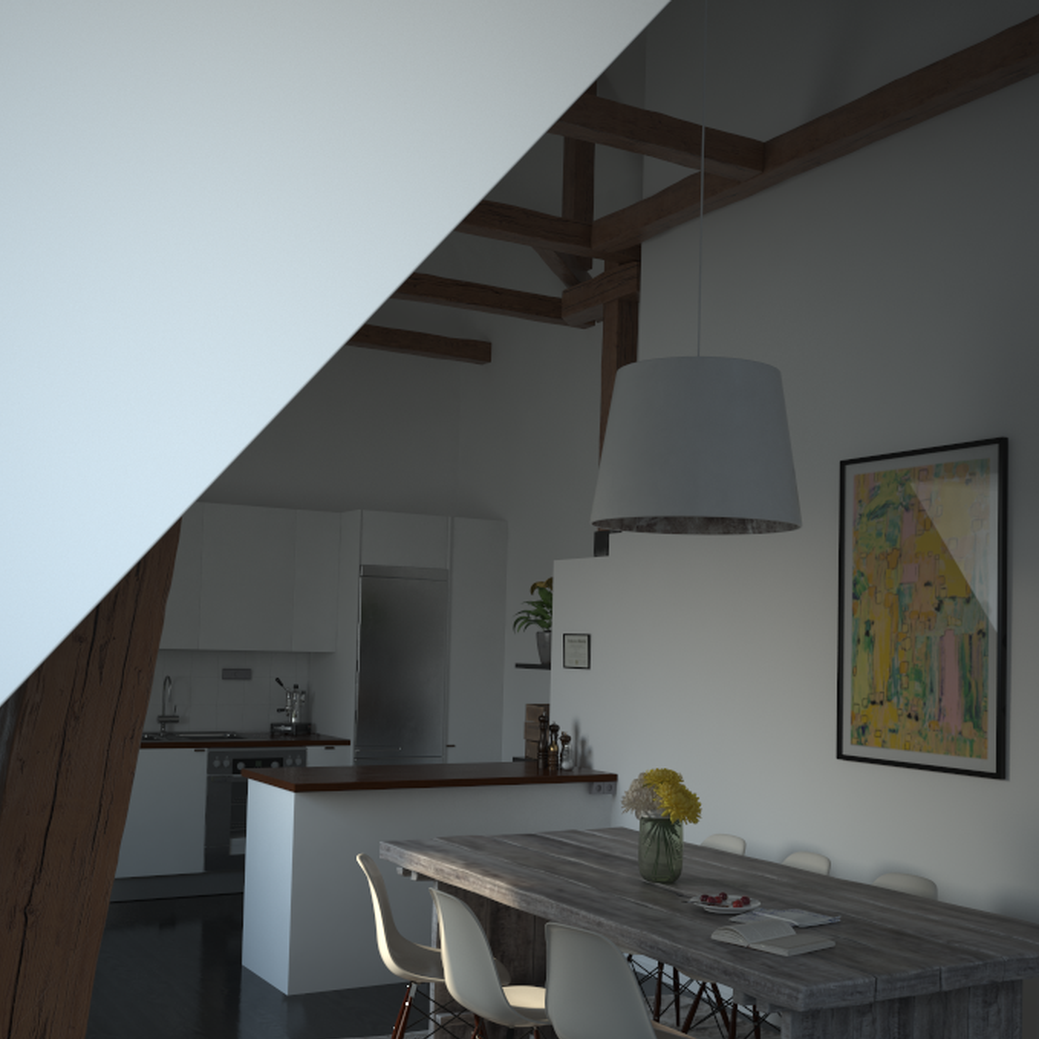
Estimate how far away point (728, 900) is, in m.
3.989
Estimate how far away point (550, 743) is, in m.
6.912
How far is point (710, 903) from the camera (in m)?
3.949
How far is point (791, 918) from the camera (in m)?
3.865
